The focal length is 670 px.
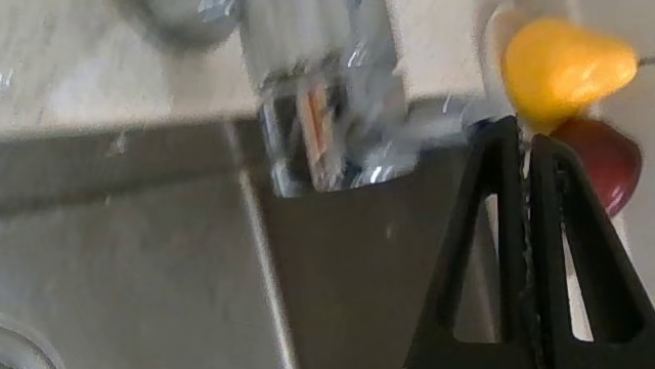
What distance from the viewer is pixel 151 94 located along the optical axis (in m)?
0.240

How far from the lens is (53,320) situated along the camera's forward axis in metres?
0.432

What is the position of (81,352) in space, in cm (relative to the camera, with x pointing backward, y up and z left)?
(-44.2, -10.2, 14.6)

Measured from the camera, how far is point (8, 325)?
16.18 inches

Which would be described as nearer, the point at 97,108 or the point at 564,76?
the point at 97,108

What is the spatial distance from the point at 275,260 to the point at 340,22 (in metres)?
0.383

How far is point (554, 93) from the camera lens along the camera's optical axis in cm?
47.9

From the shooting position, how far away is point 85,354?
44.4 centimetres

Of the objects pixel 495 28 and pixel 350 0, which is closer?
pixel 350 0

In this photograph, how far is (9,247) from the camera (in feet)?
1.370

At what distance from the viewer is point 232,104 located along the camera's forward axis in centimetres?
26.7

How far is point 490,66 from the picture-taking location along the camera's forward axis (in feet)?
1.577

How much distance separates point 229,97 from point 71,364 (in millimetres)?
248

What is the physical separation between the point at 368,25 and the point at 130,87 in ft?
0.265

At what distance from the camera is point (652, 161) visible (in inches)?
20.22

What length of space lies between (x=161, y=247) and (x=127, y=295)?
42 millimetres

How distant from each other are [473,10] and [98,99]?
0.322 m

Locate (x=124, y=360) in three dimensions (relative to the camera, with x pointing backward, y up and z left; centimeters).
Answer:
(-46.2, -11.3, 12.7)

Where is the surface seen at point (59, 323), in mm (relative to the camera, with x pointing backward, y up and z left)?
(-435, -83, 156)

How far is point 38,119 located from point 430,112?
4.56 inches
